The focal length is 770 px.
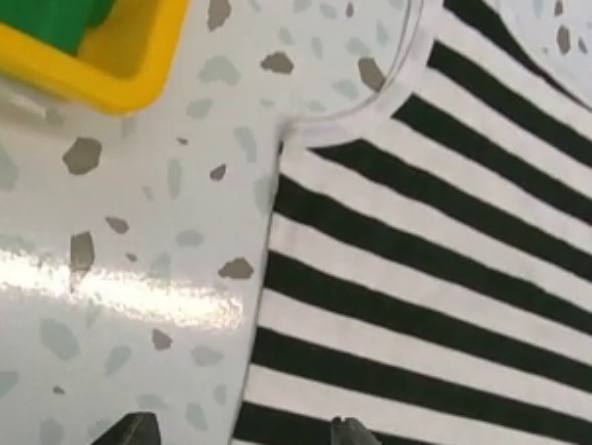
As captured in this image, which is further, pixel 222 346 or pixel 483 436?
pixel 483 436

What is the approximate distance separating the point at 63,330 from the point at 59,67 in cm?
11.5

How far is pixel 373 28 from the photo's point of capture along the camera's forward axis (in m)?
0.436

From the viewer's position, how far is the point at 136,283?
1.128 ft

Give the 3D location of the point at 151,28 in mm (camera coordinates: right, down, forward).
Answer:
(-54, -71, 291)

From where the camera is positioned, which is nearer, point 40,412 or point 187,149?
point 40,412

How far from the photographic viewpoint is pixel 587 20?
549mm

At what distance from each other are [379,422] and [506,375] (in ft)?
0.355

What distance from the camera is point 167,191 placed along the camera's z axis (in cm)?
35.7

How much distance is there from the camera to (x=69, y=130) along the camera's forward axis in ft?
1.091

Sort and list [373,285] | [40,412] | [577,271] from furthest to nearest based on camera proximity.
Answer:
[577,271], [373,285], [40,412]

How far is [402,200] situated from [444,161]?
0.136ft

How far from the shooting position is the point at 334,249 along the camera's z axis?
1.343 feet

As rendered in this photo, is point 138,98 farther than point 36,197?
No

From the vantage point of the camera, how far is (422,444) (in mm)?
436

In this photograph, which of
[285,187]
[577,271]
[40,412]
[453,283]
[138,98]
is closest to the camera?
[138,98]

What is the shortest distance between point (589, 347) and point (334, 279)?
22.9 cm

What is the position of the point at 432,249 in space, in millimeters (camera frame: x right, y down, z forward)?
(80, 17, 450)

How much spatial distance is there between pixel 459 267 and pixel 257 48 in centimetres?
17.8

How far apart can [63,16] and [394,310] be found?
23.2 cm

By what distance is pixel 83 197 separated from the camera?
333 mm

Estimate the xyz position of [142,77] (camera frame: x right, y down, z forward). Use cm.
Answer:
(-5.6, -5.2, 28.6)

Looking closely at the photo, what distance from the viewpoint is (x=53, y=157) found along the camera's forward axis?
0.328 metres
